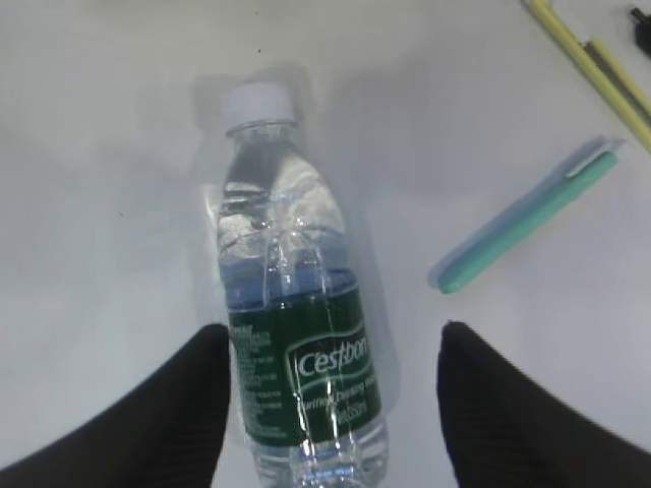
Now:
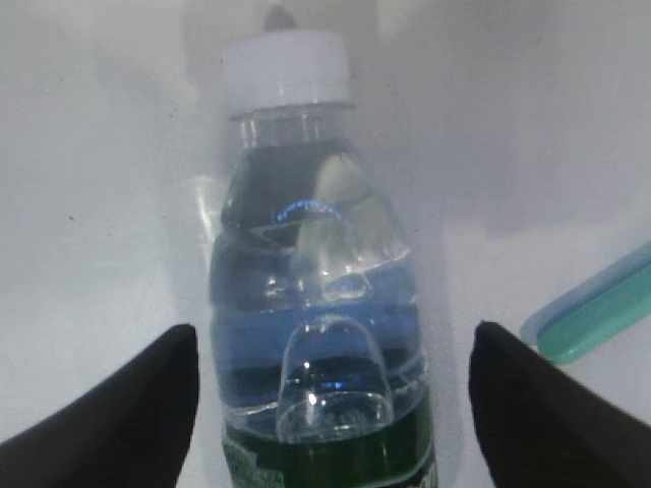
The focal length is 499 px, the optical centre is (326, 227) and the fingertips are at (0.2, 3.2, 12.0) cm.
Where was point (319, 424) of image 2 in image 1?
[288, 293]
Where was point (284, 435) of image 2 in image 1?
[267, 305]
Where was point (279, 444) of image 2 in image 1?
[265, 312]
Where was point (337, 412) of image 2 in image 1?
[298, 286]
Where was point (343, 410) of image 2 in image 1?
[301, 285]
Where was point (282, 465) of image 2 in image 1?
[268, 326]
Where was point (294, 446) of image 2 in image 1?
[274, 310]
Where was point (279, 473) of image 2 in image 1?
[266, 333]
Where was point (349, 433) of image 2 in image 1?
[306, 298]
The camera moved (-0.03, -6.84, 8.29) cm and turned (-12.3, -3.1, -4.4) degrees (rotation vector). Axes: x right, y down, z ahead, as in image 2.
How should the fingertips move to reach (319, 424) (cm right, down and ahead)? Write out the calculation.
Same point in image 1: (288, 293)
Lens distortion: small
Corrected for the turn = (288, 293) rotated by (12.3, 3.1, 4.4) degrees = (314, 183)
Shift in y = 183 - 424 = -241 px
Pixels from centre = 183 - 227 = -44 px
Depth = (focal length × move down - pixels from centre × move ahead) / shift = (499 × (-6.84) - (-44) × 8.29) / (-241) = (-3413.16 - (-364.76)) / (-241) = -3048.4 / (-241) = 12.6 cm
Right of the camera = (x - centre x) × depth / focal length = (319 - 326) × 12.6 / 499 = -0.2 cm
Down from the camera = (y - centre y) × depth / focal length = (424 - 227) × 12.6 / 499 = 5.0 cm
From the fingertips = (right, down, depth) - fingertips = (-0.2, 5.0, 12.6) - (0.2, 3.2, 12.0) = (-0.4, 1.8, 0.6) cm
Would closing now pinch that exact spot? no
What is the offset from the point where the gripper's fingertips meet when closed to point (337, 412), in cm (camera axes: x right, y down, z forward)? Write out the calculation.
Same point in image 1: (298, 286)
Lens distortion: small
Corrected for the turn = (298, 286) rotated by (12.3, 3.1, 4.4) degrees = (325, 177)
Shift in y = 177 - 412 = -235 px
Pixels from centre = 177 - 227 = -50 px
Depth = (focal length × move down - pixels from centre × move ahead) / shift = (499 × (-6.84) - (-50) × 8.29) / (-235) = (-3413.16 - (-414.5)) / (-235) = -2998.66 / (-235) = 12.8 cm
Right of the camera = (x - centre x) × depth / focal length = (337 - 326) × 12.8 / 499 = 0.3 cm
Down from the camera = (y - centre y) × depth / focal length = (412 - 227) × 12.8 / 499 = 4.7 cm
From the fingertips = (right, down, depth) - fingertips = (0.3, 4.7, 12.8) - (0.2, 3.2, 12.0) = (0.1, 1.5, 0.8) cm
Would closing now pinch that exact spot? maybe
